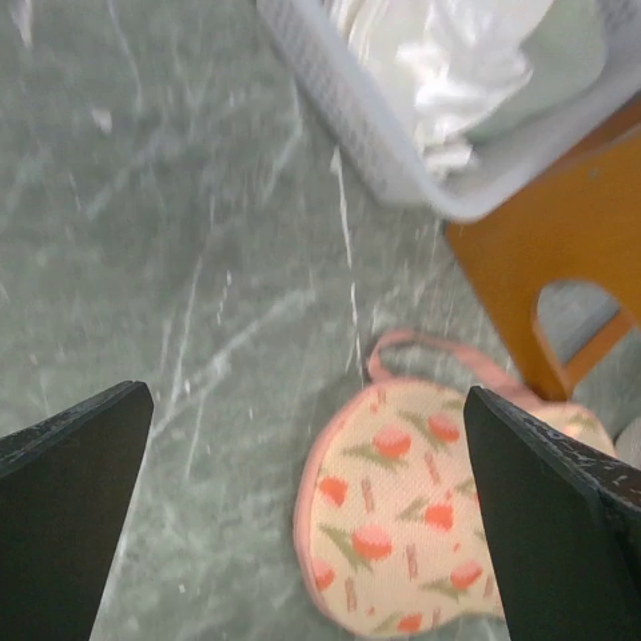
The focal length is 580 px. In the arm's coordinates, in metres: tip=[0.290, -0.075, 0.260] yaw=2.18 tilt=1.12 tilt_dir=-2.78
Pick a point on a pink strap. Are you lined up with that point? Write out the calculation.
Pink strap: pixel (478, 363)
Where the gripper would land if lowered straight down: (142, 410)
Gap right in the picture ≈ 0.278 m
Gap up in the picture ≈ 0.046 m
Picture right, in the arm's axes = (cos(yaw), sin(yaw)) = (cos(2.18), sin(2.18)) = (-0.572, 0.820)
Picture up, in the arm's axes = (-sin(yaw), cos(yaw)) = (-0.820, -0.572)
Move = gap right × picture right + gap up × picture up = 0.278 × (-0.572, 0.820) + 0.046 × (-0.820, -0.572) = (-0.197, 0.202) m
Goal = tip + move = (0.290, -0.075) + (-0.197, 0.202) = (0.093, 0.127) m
Distance to move = √((-0.197)² + 0.202²) = 0.282 m
Lined up (within 0.02 m)? 0.282 ≥ 0.02, so no
